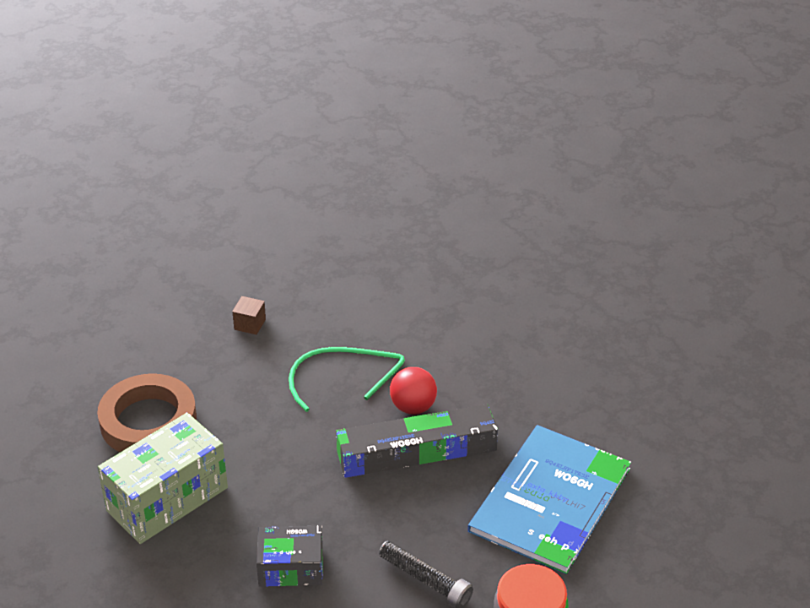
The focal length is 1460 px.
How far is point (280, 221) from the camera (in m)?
2.05
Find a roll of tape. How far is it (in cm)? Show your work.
Pixel: (134, 394)
Edges: (99, 425), (188, 387)
Apparent size = sqrt((188 - 99)^2 + (425 - 387)^2) = 97 px
Actual size ≈ 11.5 cm
Distance = focal length * actual size / apparent size = 1460 * 11.5 / 97 = 173.1 cm
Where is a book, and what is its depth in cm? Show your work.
Pixel: (550, 498)
Edges: (505, 470), (596, 525)
Apparent size = sqrt((596 - 505)^2 + (525 - 470)^2) = 106 px
Actual size ≈ 12.4 cm
Distance = focal length * actual size / apparent size = 1460 * 12.4 / 106 = 170.8 cm
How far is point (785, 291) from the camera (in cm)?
194.0
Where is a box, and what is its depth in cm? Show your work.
Pixel: (289, 556)
Edges: (256, 556), (322, 555)
Apparent size = sqrt((322 - 256)^2 + (556 - 555)^2) = 66 px
Actual size ≈ 7.0 cm
Distance = focal length * actual size / apparent size = 1460 * 7.0 / 66 = 154.8 cm
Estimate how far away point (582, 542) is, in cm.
160.2
